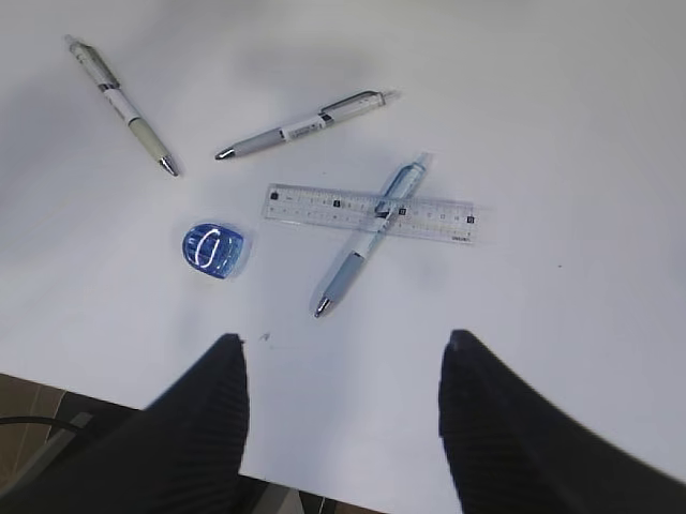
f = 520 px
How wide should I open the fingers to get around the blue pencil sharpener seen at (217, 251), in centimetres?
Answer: Something like 4.4 cm.
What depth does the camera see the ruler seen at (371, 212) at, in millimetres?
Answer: Depth: 395 mm.
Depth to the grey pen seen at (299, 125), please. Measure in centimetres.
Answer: Roughly 40.4 cm from the viewpoint.
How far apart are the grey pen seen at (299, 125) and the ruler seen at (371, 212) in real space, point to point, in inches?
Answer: I'd say 3.4 in.
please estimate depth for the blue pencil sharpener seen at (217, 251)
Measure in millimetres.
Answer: About 385 mm.
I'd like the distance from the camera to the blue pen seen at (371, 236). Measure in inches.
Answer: 15.3 in, roughly.
